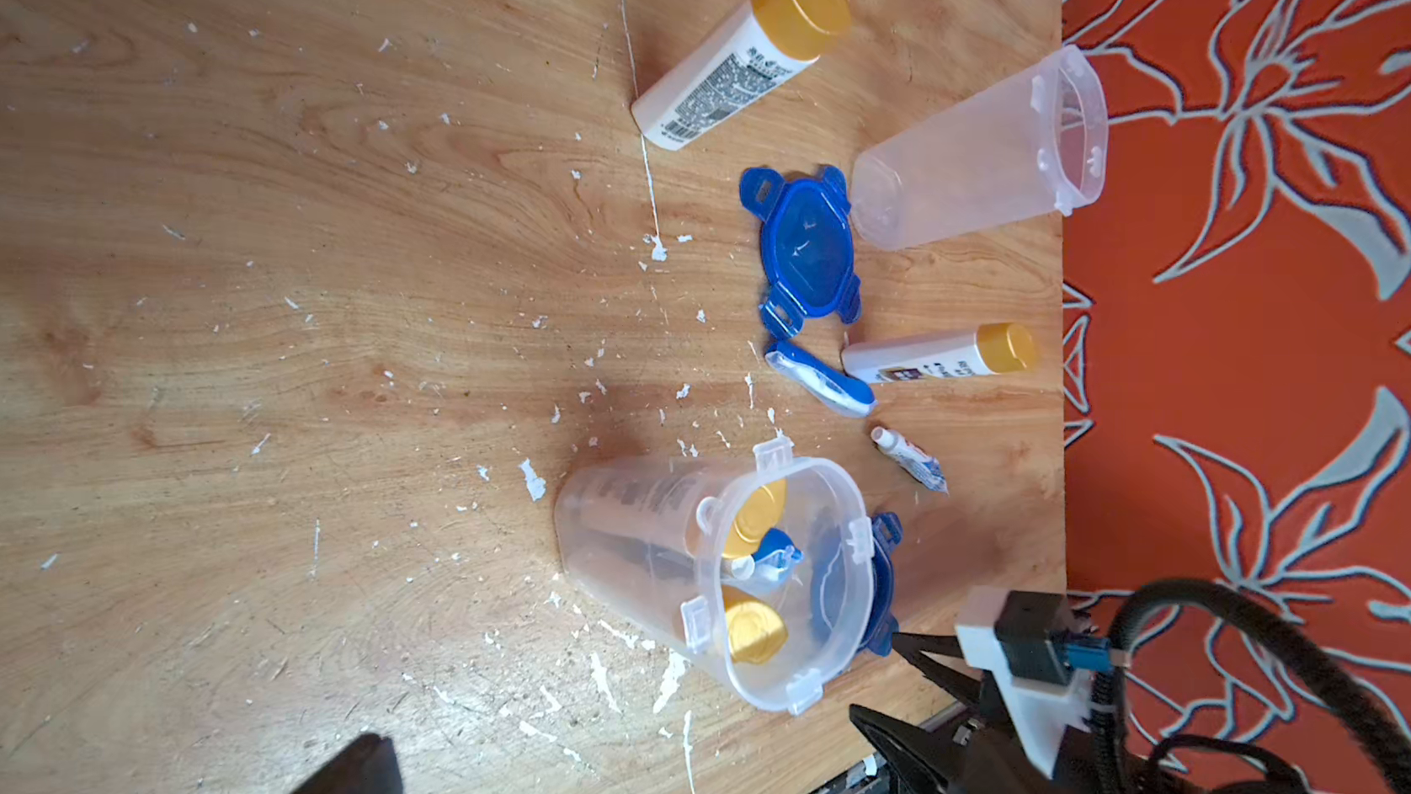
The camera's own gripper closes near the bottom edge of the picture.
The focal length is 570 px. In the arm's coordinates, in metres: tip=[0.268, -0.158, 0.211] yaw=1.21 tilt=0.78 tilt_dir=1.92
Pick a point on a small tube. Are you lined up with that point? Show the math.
Small tube: pixel (907, 459)
Where the gripper would land, going straight down: (419, 567)
Gap right in the image ~ 0.348 m
Gap up in the image ~ 0.038 m
Image right, in the arm's axes = (cos(yaw), sin(yaw)) = (cos(1.21), sin(1.21)) = (0.353, 0.936)
Image up, in the arm's axes = (-sin(yaw), cos(yaw)) = (-0.936, 0.353)
Move = gap right * image right + gap up * image up = 0.348 * (0.353, 0.936) + 0.038 * (-0.936, 0.353) = (0.087, 0.339) m
Goal = tip + move = (0.268, -0.158) + (0.087, 0.339) = (0.355, 0.181) m
Distance to move = sqrt(0.087**2 + 0.339**2) = 0.350 m
Lined up (within 0.02 m)? 0.350 >= 0.02, so no
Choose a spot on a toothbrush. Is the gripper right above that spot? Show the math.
Toothbrush: pixel (819, 379)
Where the gripper would land, going straight down: (419, 567)
Gap right in the image ~ 0.249 m
Gap up in the image ~ 0.091 m
Image right, in the arm's axes = (cos(yaw), sin(yaw)) = (cos(1.21), sin(1.21)) = (0.353, 0.936)
Image up, in the arm's axes = (-sin(yaw), cos(yaw)) = (-0.936, 0.353)
Move = gap right * image right + gap up * image up = 0.249 * (0.353, 0.936) + 0.091 * (-0.936, 0.353) = (0.003, 0.265) m
Goal = tip + move = (0.268, -0.158) + (0.003, 0.265) = (0.271, 0.107) m
Distance to move = sqrt(0.003**2 + 0.265**2) = 0.265 m
Lined up (within 0.02 m)? 0.265 >= 0.02, so no
